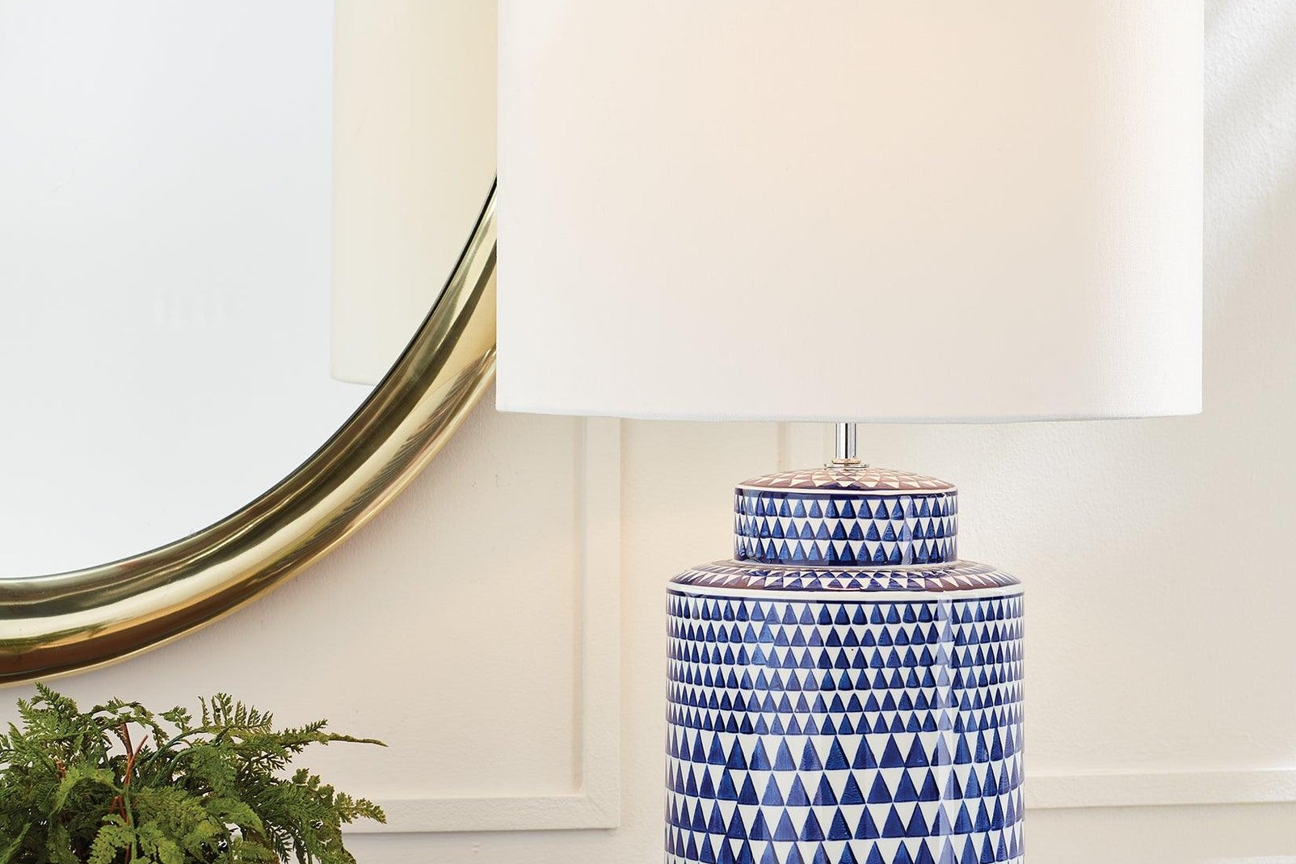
(1) How long do you think the ceramic lid shaped top is?
Solution: I make the ceramic lid shaped top about 0.4ft.
(2) Guess how far the table lamp is from the lens.
Solution: The camera is 5.2ft from the table lamp.
(3) distance camera the ceramic lid shaped top
Solution: 5.7ft or so.
